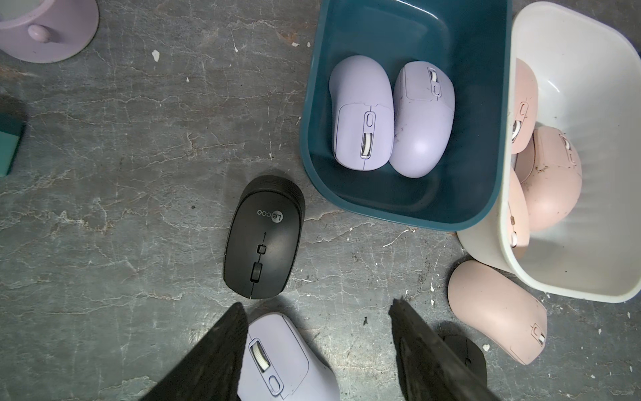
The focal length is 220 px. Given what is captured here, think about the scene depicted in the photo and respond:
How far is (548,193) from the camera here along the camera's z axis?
226mm

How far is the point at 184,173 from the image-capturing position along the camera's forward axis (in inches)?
7.98

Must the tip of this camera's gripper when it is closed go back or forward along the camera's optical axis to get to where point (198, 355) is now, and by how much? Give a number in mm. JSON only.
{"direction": "back", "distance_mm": 27}

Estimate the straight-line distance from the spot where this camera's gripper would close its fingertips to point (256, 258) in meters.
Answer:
0.101

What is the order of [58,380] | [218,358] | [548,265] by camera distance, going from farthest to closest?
[548,265]
[58,380]
[218,358]

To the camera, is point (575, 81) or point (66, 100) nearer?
point (66, 100)

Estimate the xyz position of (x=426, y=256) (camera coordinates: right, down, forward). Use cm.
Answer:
(11.2, 6.3, 23.4)

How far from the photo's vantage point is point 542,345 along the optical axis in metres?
0.216

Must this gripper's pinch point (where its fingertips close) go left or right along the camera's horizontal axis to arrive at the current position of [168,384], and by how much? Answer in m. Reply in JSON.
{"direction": "left", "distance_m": 0.040}

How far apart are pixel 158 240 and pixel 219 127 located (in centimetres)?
10.7

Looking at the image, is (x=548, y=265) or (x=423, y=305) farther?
(x=548, y=265)

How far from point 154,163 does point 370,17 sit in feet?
0.851

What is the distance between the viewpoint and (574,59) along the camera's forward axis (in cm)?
24.9

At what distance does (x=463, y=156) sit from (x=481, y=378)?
0.193m

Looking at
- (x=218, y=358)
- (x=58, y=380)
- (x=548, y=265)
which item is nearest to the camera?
(x=218, y=358)

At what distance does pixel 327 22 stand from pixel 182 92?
5.65 inches

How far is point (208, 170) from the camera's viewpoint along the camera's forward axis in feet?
0.677

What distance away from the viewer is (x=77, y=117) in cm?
19.3

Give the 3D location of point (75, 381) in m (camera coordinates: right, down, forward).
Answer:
(-0.190, 0.138, 0.174)

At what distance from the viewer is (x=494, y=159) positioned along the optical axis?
18.3 cm

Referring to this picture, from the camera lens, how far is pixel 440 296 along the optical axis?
0.232 metres

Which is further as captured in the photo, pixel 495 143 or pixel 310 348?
pixel 310 348

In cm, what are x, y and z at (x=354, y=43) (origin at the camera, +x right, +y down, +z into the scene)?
(3.7, -14.8, 24.0)

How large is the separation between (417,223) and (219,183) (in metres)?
0.172

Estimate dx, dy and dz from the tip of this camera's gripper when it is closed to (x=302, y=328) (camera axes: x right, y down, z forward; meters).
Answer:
(-0.016, 0.067, 0.112)

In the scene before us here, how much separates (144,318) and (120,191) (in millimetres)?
102

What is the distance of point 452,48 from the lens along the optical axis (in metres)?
0.253
